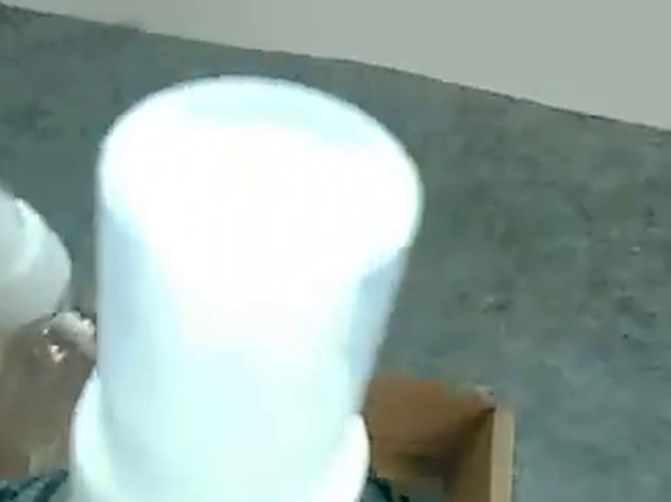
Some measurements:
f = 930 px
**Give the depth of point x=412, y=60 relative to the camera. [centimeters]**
Roughly 40.3 centimeters from the viewpoint.

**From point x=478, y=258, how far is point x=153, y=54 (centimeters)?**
16.9 centimeters

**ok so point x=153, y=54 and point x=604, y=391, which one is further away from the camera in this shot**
Point x=153, y=54 is further away.

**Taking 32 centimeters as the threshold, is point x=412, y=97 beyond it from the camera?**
yes

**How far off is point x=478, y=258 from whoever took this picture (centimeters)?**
Looks like 35.1 centimeters.

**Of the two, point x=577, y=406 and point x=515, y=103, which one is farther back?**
Point x=515, y=103 lies farther out.

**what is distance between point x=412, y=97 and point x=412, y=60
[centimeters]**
~1.6 centimeters

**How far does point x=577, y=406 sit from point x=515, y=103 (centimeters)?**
Best guess: 14.3 centimeters.

